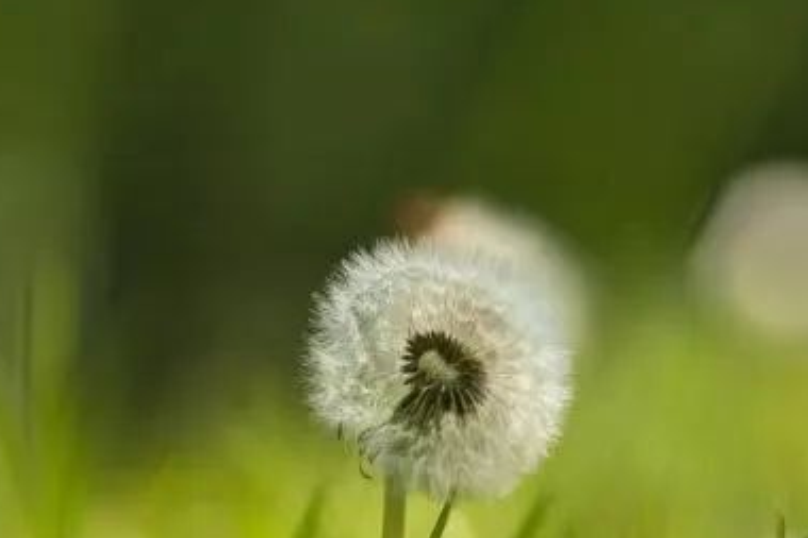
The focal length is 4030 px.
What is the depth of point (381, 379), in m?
0.690
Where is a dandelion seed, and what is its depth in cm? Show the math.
Position in the image: (439, 368)
Edge pixels: (328, 288), (549, 449)
Apparent span = √((549 − 328)² + (449 − 288)²) = 273 px
True span ≈ 4.7 cm
Depth = focal length × true span ÷ apparent span = 4030 × 4.7 ÷ 273 = 69.4 cm
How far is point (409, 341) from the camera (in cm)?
69.0
